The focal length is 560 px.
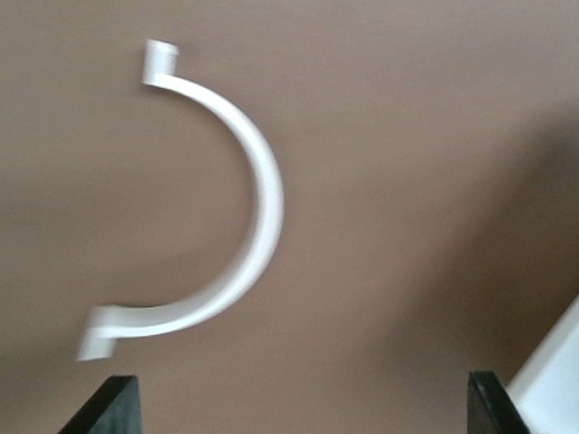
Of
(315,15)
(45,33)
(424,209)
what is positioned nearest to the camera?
(45,33)

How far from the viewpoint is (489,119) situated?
395 mm

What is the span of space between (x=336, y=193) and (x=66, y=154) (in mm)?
171

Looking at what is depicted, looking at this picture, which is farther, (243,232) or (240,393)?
(240,393)

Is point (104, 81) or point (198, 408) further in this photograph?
point (198, 408)

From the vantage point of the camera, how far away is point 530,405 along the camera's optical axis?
279 mm

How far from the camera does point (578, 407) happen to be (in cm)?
29.2

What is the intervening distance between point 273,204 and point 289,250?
0.130ft

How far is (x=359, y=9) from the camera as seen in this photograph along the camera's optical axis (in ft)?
1.17

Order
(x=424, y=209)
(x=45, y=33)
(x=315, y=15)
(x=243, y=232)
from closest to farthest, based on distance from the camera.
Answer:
(x=45, y=33), (x=315, y=15), (x=243, y=232), (x=424, y=209)

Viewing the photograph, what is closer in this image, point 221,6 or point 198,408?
point 221,6

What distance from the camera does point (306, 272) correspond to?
394 mm

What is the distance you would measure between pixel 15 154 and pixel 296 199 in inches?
6.74

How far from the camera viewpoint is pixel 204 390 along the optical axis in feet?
1.31

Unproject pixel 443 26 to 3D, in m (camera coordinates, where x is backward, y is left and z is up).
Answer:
(-0.370, -0.106, 0.132)

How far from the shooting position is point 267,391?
1.346 ft

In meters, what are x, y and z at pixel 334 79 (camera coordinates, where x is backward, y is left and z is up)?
(-0.364, -0.030, 0.091)

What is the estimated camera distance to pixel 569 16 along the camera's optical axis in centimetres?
38.8

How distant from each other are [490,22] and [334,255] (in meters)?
0.20

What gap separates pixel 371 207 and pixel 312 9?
0.14m

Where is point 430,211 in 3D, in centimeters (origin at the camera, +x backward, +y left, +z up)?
(-40.3, -10.4, 0.4)

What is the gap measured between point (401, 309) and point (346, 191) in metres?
0.10

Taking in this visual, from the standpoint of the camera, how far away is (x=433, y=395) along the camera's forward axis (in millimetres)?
444
